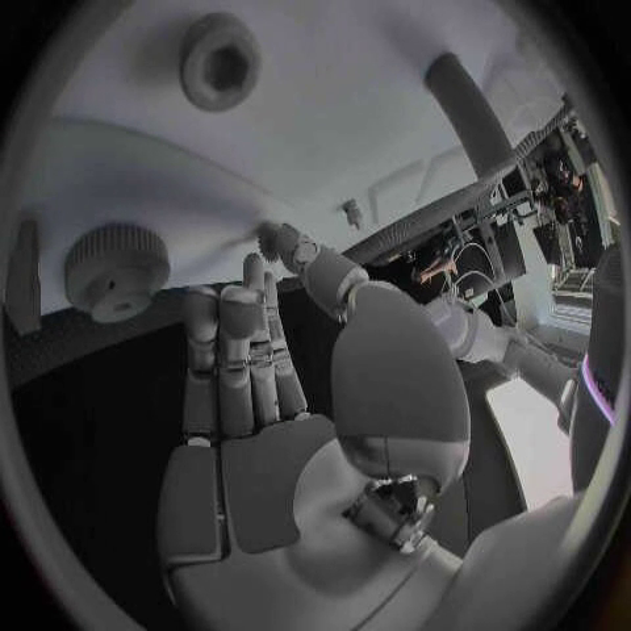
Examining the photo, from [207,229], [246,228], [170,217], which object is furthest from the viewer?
[246,228]

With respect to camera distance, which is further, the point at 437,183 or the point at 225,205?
the point at 437,183

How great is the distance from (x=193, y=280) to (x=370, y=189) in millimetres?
166

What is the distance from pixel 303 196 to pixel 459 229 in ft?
4.03

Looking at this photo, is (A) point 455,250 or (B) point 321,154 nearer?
(B) point 321,154

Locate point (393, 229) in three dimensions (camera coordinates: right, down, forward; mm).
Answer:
(179, -148, 338)

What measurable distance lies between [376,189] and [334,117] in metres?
0.10

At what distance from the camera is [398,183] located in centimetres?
12.2

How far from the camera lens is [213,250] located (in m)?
0.11

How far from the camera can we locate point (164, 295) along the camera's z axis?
0.425 ft

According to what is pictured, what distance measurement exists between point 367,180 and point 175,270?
15.4cm

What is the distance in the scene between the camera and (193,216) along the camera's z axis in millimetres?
73

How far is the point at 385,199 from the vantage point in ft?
0.48

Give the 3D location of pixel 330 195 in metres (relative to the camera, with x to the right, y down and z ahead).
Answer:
(0.015, -0.071, 0.119)

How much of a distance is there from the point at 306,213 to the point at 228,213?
6.5 centimetres

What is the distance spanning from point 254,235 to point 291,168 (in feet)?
0.23

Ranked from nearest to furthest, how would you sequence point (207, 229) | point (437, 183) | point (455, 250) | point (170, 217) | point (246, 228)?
point (170, 217)
point (207, 229)
point (246, 228)
point (437, 183)
point (455, 250)

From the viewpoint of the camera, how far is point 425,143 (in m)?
0.09

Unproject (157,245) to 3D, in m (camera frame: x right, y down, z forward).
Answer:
(-0.074, -0.027, 0.063)

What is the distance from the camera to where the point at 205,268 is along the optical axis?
129mm

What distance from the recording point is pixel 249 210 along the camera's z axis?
9.5 centimetres

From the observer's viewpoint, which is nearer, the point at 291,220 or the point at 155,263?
the point at 155,263

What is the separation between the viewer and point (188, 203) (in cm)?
6.4
